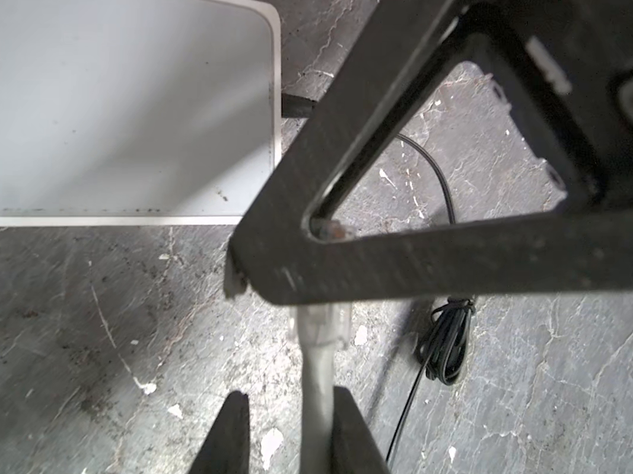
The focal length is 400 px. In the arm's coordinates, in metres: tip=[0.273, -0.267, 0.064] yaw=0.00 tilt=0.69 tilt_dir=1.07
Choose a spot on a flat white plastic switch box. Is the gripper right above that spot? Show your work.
Flat white plastic switch box: at (75, 99)
Spot straight below the gripper: (282, 420)
Offset right in the picture: about -0.049 m
Offset up in the picture: about 0.076 m
Picture right, in the arm's axes = (cos(yaw), sin(yaw)) = (cos(0.00), sin(0.00)) = (1.000, 0.000)
Picture up, in the arm's axes = (-sin(yaw), cos(yaw)) = (0.000, 1.000)
Move = offset right * picture right + offset up * picture up = -0.049 * (1.000, 0.000) + 0.076 * (0.000, 1.000) = (-0.049, 0.076) m
Target = tip + move = (0.273, -0.267) + (-0.049, 0.076) = (0.224, -0.191) m
Length of the move = sqrt((-0.049)^2 + 0.076^2) = 0.090 m
Lined up (within 0.02 m)? 0.090 >= 0.02, so no
